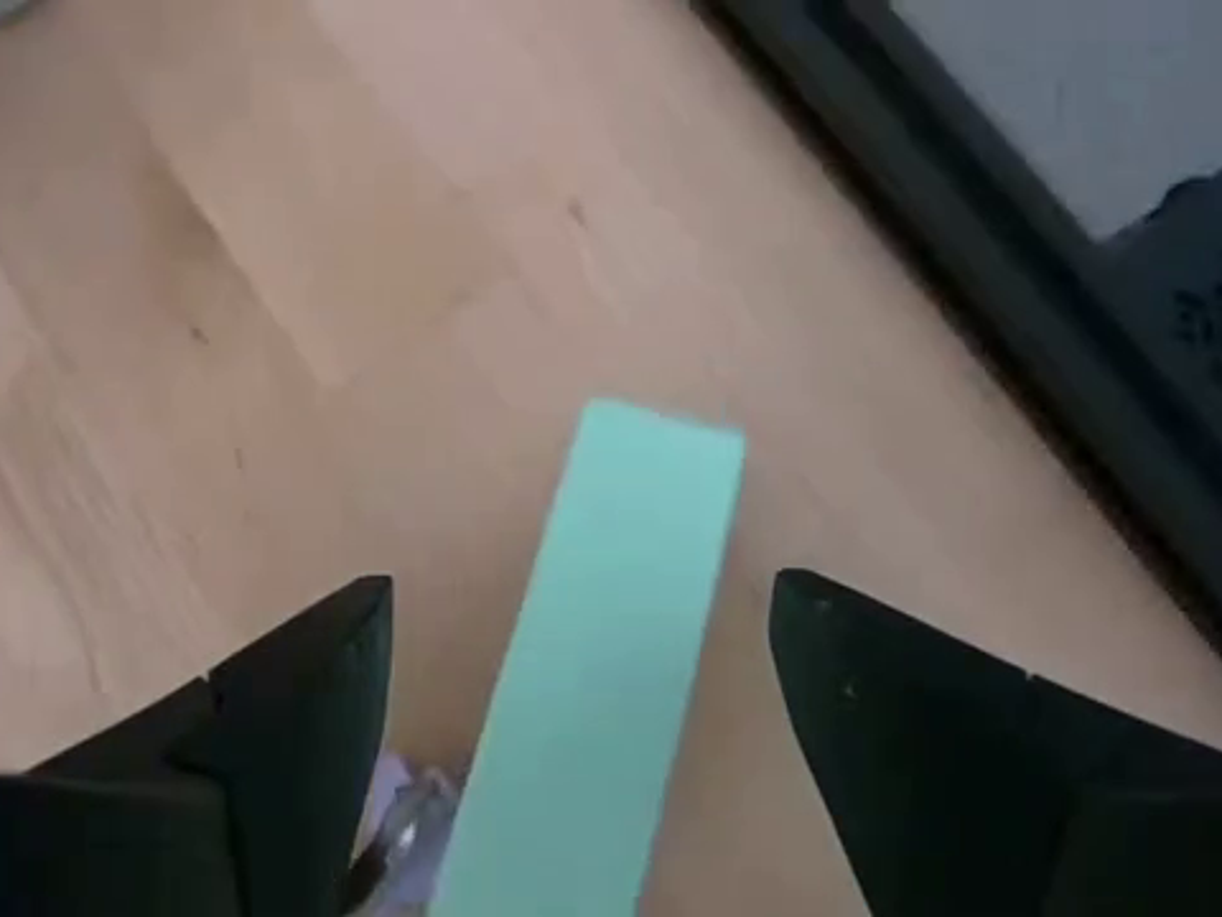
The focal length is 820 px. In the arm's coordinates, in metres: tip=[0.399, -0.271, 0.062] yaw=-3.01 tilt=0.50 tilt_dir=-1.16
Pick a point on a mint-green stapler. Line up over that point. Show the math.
Mint-green stapler: at (602, 666)
Where the gripper would land: (587, 597)
Error right in the image ≈ 0.002 m
Error up in the image ≈ -0.010 m
Image right, in the arm's axes = (cos(yaw), sin(yaw)) = (cos(-3.01), sin(-3.01)) = (-0.991, -0.131)
Image up, in the arm's axes = (-sin(yaw), cos(yaw)) = (0.131, -0.991)
Move = error right × image right + error up × image up = 0.002 × (-0.991, -0.131) + (-0.010) × (0.131, -0.991) = (-0.003, 0.010) m
New position = tip + move = (0.399, -0.271) + (-0.003, 0.010) = (0.396, -0.261) m
Length of the move = √((-0.003)² + 0.010²) = 0.010 m
Lined up before moving (within 0.02 m)? 0.010 < 0.02, so yes
